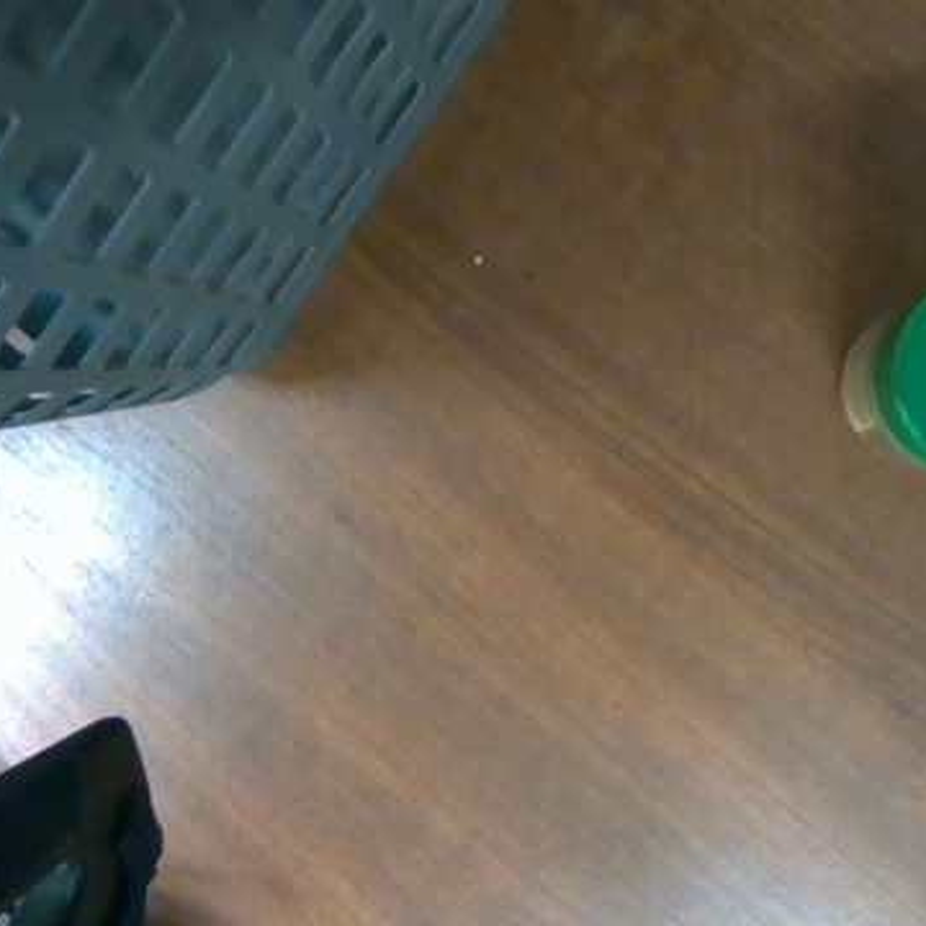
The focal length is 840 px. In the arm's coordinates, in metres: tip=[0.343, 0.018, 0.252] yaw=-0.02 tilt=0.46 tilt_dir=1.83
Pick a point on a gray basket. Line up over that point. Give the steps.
Gray basket: at (60, 181)
Going straight down, the gripper lands at: (645, 533)
Gap right in the image ≈ -0.122 m
Gap up in the image ≈ 0.094 m
Image right, in the arm's axes = (cos(yaw), sin(yaw)) = (cos(-0.02), sin(-0.02)) = (1.000, -0.020)
Image up, in the arm's axes = (-sin(yaw), cos(yaw)) = (0.020, 1.000)
Move = gap right × image right + gap up × image up = -0.122 × (1.000, -0.020) + 0.094 × (0.020, 1.000) = (-0.120, 0.096) m
New position = tip + move = (0.343, 0.018) + (-0.120, 0.096) = (0.223, 0.114) m
Distance to move = √((-0.120)² + 0.096²) = 0.154 m
Already lined up (within 0.02 m)? 0.154 ≥ 0.02, so no
